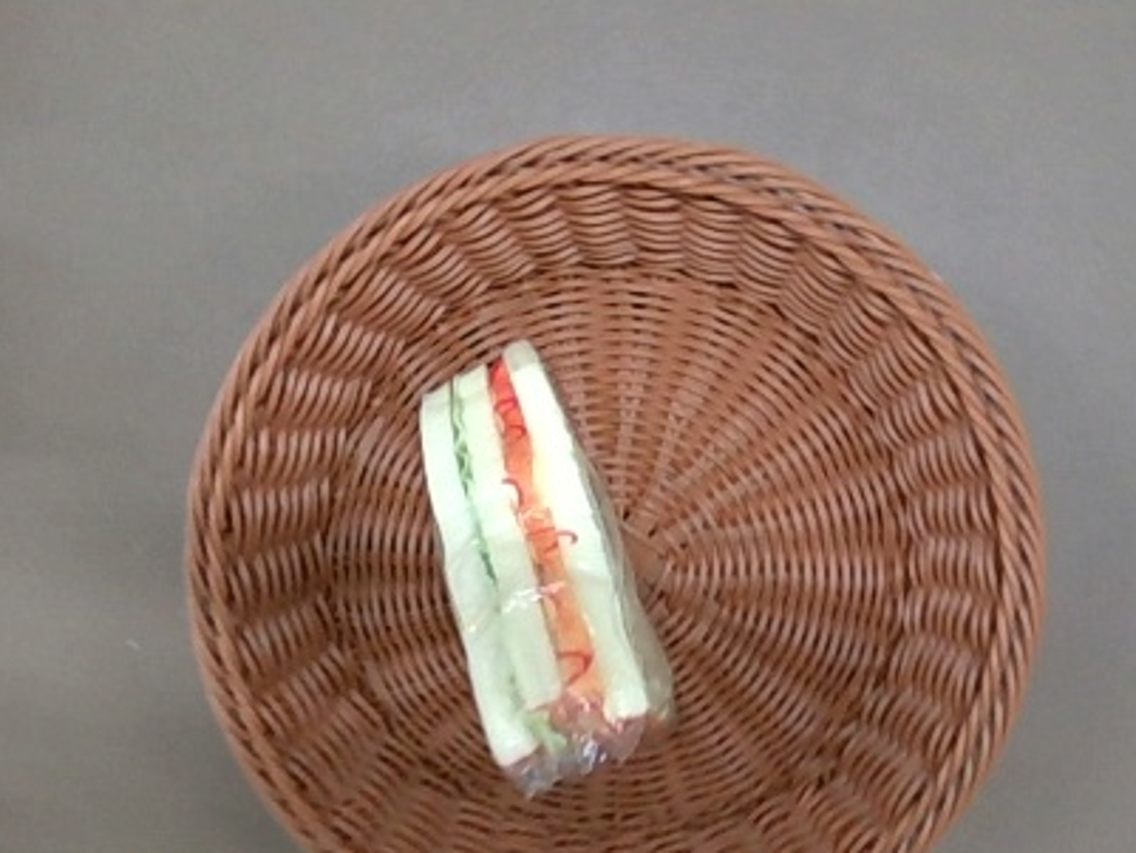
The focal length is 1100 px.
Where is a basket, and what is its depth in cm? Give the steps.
Pixel: (797, 417)
Edge pixels: (188, 558), (1041, 558)
Span in pixels = 1041 − 188 = 853 px
Actual span ≈ 28.8 cm
Distance from the camera = focal length × actual span / span in pixels = 1100 × 28.8 / 853 = 37.1 cm
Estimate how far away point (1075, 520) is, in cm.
42.3
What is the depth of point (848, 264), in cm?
35.2
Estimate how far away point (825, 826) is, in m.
0.405
